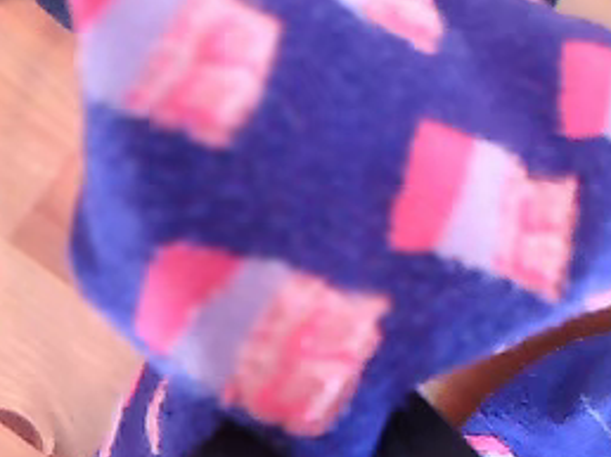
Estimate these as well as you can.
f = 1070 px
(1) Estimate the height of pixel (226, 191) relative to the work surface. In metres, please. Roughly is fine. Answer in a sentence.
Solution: Relative to the work surface, the height of pixel (226, 191) is 0.20 m.
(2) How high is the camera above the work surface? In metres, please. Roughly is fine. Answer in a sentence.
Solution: The lens's height over the work surface is 0.29 m.
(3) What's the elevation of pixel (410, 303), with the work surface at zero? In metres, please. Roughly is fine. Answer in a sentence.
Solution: Pixel (410, 303) is 0.20 m above the work surface.
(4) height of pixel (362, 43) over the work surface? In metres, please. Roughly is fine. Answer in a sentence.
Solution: Measured up from the work surface, pixel (362, 43) is at 0.19 m.
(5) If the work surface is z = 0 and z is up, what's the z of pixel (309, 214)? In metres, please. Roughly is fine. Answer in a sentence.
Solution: Pixel (309, 214) is 0.20 m above the work surface.
